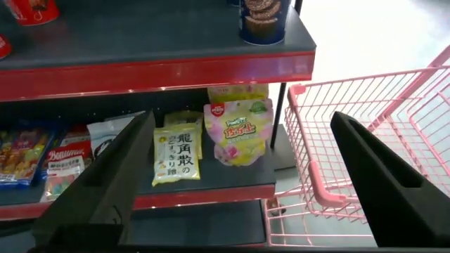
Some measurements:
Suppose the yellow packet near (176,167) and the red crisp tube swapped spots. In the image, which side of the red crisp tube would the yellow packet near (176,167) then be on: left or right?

left

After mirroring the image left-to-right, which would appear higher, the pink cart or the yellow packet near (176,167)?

the pink cart

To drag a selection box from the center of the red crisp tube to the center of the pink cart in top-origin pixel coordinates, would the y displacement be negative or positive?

positive

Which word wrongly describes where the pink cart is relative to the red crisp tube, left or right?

left

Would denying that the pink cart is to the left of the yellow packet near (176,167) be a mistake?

no

